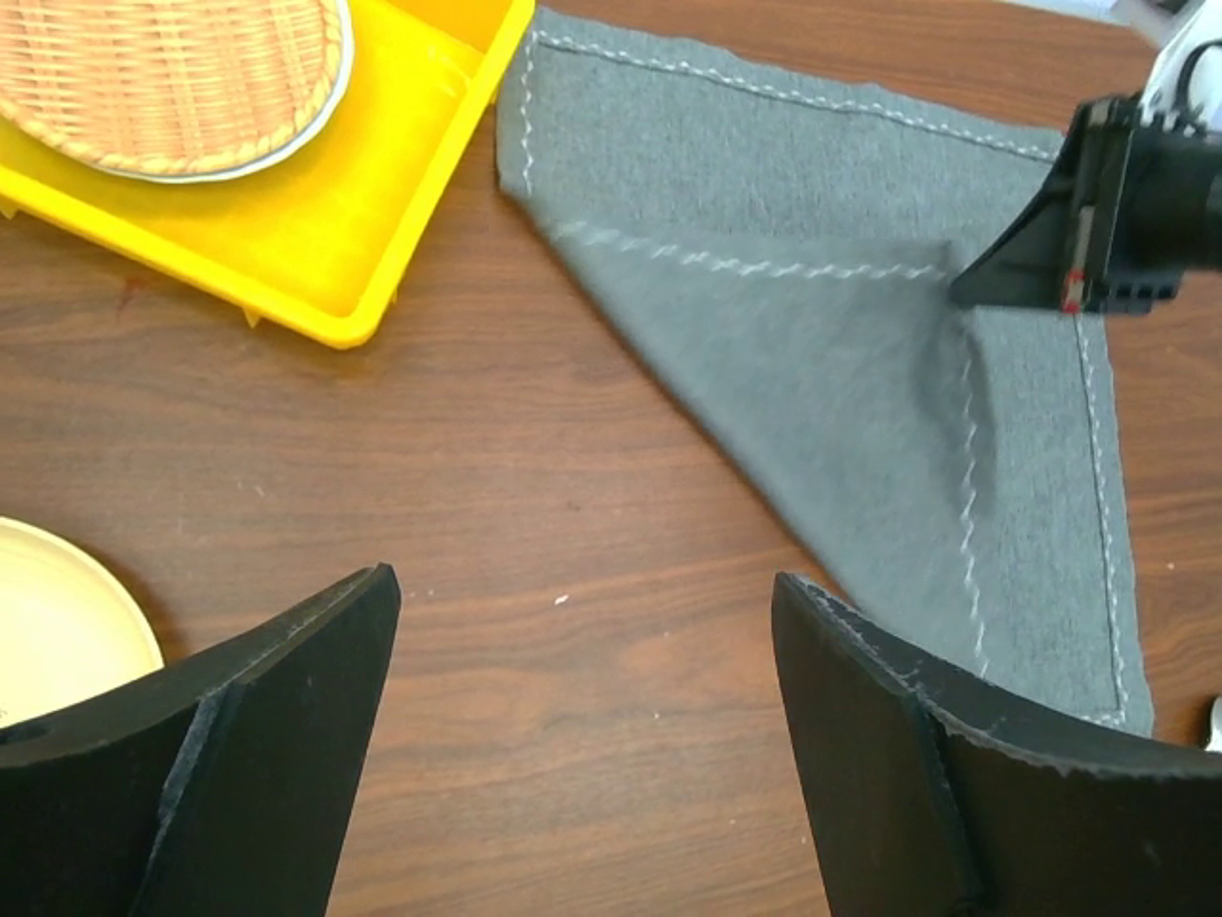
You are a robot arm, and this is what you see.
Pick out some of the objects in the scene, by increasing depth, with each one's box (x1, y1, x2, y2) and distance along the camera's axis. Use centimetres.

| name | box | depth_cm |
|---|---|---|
| pale yellow plate | [0, 518, 164, 728] | 34.9 |
| wicker basket | [0, 0, 351, 180] | 37.8 |
| yellow plastic tray | [0, 0, 535, 348] | 42.2 |

